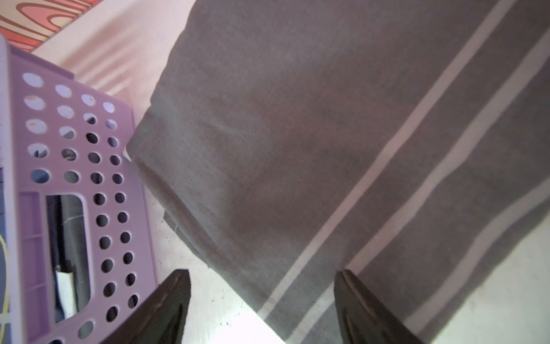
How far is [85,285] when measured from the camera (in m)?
0.142

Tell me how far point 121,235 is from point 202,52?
145 millimetres

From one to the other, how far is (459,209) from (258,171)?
3.97 inches

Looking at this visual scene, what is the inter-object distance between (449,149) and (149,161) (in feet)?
0.601

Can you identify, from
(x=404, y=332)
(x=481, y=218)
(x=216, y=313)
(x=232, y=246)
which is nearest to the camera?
(x=404, y=332)

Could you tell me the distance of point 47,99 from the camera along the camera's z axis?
123mm

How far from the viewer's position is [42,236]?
10.7 cm

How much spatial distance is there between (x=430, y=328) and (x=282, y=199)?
9.1cm

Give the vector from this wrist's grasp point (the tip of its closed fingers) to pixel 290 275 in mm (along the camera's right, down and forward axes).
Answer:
(13, 6, 18)

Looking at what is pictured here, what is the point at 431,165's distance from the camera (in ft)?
0.306

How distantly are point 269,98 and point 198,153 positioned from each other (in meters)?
0.059

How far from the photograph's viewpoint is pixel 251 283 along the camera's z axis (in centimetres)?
11.9

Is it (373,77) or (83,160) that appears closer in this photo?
(373,77)

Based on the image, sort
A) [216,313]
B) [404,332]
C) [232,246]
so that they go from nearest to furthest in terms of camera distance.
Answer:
[404,332] → [232,246] → [216,313]

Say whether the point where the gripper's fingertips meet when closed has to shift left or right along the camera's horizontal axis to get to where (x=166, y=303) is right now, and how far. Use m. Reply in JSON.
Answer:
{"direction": "left", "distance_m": 0.040}

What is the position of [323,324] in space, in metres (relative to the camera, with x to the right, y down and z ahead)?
(0.031, 0.079, 0.107)

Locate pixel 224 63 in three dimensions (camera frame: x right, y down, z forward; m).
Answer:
(-0.030, -0.070, 0.133)

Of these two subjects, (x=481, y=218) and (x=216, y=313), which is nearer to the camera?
(x=481, y=218)

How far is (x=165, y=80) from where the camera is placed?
146mm

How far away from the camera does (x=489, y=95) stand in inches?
3.42

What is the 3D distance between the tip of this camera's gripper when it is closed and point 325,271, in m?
0.034

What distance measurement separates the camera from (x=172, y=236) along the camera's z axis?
164 mm

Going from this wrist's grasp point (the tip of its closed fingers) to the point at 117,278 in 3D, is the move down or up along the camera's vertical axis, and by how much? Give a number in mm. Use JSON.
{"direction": "down", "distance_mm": 20}

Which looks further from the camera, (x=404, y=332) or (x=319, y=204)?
(x=319, y=204)

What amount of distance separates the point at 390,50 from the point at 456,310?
0.402 ft

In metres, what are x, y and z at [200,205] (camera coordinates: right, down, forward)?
(-0.045, 0.022, 0.131)

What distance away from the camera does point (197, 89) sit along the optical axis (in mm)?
138
